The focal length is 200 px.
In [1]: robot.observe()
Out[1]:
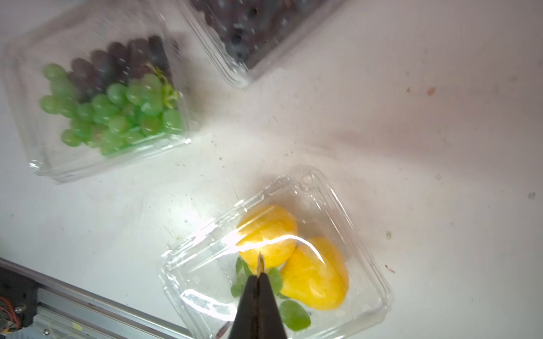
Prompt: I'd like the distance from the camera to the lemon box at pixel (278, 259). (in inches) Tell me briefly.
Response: I'd say 7.3 in.

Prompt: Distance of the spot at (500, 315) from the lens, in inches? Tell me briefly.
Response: About 8.7 in from the camera.

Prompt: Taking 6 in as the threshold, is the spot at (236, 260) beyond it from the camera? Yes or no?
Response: Yes

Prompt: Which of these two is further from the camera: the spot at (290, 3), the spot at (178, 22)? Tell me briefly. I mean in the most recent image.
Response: the spot at (178, 22)

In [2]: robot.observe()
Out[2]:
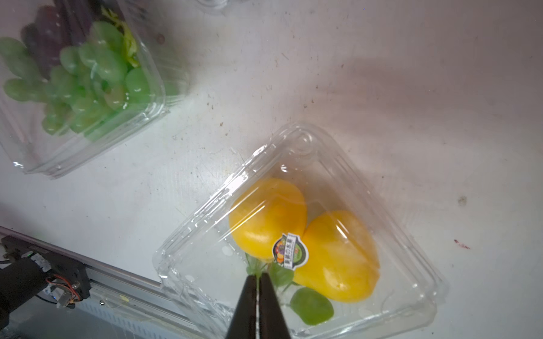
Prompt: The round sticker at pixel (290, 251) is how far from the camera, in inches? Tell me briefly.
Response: Looks like 5.4 in.

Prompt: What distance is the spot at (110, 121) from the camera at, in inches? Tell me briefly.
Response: Looks like 5.8 in.

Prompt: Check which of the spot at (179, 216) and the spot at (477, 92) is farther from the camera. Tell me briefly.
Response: I think the spot at (179, 216).

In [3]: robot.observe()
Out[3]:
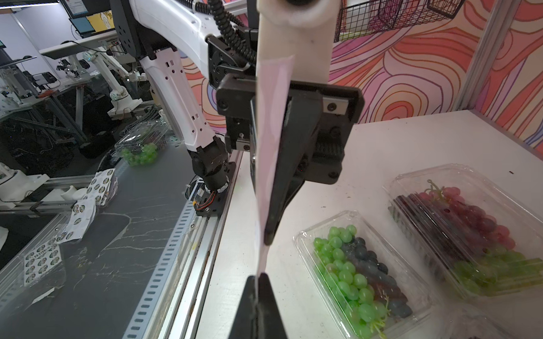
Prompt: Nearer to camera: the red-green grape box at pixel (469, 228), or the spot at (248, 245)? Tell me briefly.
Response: The red-green grape box at pixel (469, 228) is nearer the lens.

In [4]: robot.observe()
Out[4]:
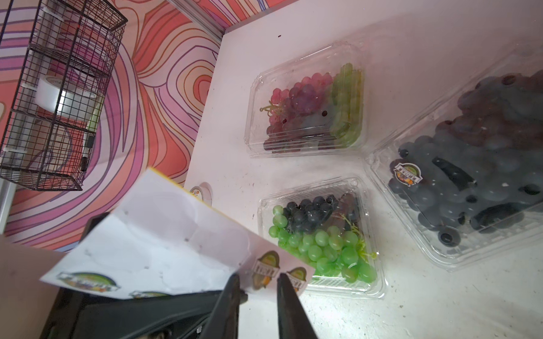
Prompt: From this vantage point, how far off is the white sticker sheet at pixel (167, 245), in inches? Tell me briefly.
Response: 3.0 in.

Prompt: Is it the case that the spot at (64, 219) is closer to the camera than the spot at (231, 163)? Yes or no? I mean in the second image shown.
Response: No

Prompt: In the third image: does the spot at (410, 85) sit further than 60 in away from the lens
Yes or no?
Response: No

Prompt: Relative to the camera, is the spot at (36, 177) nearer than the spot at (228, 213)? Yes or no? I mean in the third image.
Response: No

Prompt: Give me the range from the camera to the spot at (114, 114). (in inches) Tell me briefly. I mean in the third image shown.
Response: I'd say 45.5 in.

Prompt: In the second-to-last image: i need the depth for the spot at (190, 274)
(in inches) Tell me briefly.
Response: The spot at (190, 274) sits about 16.0 in away.

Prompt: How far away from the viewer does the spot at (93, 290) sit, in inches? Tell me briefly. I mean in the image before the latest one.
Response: Estimated at 15.9 in.

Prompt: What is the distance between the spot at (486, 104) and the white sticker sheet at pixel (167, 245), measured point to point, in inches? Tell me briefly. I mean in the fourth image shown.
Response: I'd say 11.0 in.

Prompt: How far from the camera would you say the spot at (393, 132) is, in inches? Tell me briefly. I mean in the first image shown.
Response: Depth: 8.4 in.

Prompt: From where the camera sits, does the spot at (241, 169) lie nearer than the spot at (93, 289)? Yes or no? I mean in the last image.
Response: No

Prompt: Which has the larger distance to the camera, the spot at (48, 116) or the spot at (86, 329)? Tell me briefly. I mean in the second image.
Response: The spot at (86, 329), by depth.

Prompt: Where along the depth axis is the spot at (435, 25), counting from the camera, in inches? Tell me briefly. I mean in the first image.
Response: 7.9 in.

